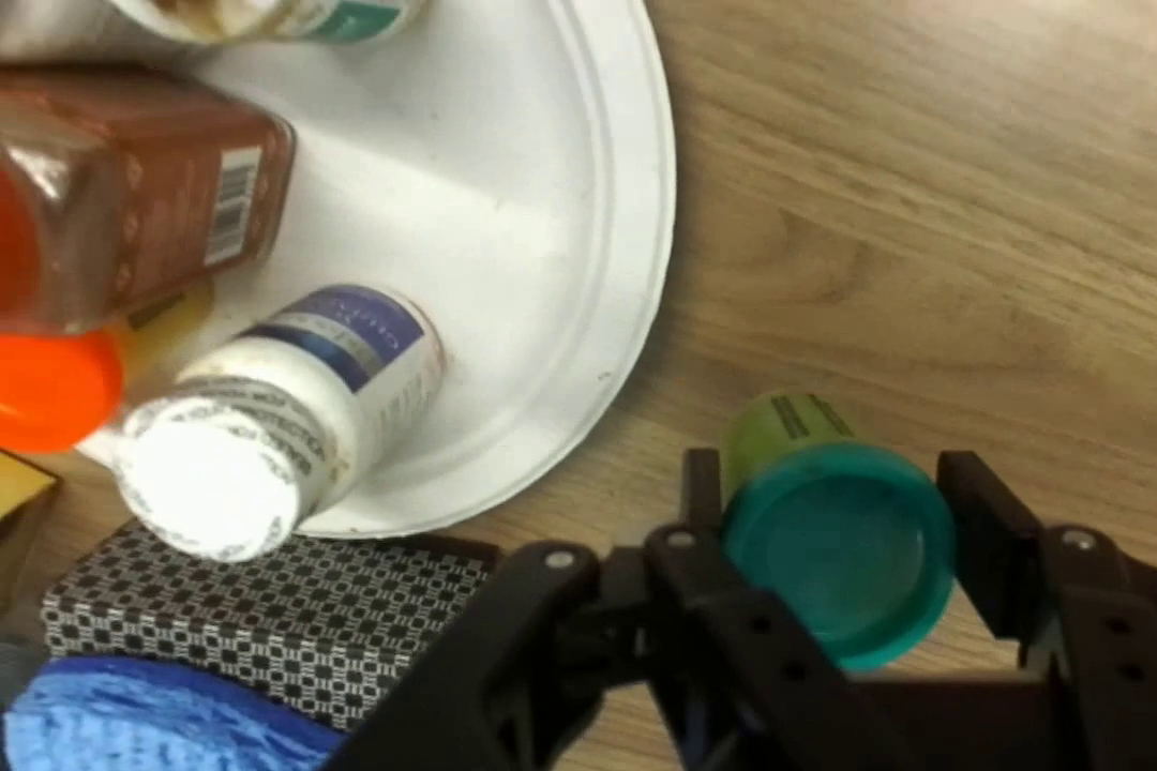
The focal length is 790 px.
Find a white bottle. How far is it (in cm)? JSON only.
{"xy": [292, 408], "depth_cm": 17.2}
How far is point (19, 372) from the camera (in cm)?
18.4
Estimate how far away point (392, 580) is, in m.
0.239
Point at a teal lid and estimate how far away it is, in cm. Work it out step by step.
Pixel: (840, 517)
Opposite edges: (770, 466), (937, 621)
Size in pixels = √((937 − 770)² + (621 − 466)²) = 228 px
Physical size ≈ 4.8 cm
Depth = focal length × physical size / size in pixels = 790 × 4.8 / 228 = 16.6 cm
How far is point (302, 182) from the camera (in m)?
0.224
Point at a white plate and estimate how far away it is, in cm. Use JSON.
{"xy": [483, 185], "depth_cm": 22.3}
